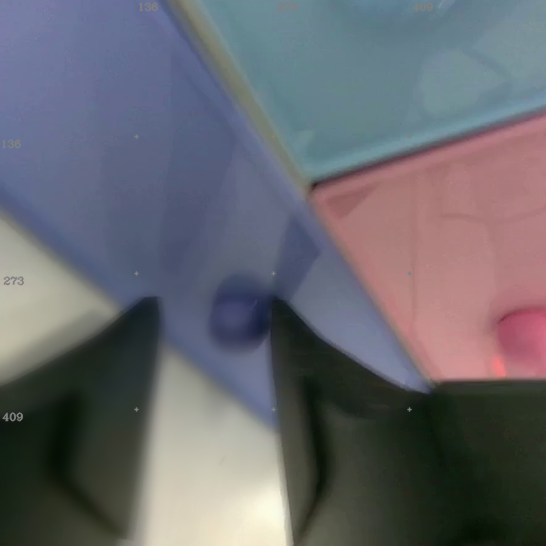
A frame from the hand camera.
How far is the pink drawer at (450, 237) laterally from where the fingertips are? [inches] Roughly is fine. right 3
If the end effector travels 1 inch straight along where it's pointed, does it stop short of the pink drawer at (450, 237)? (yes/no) no
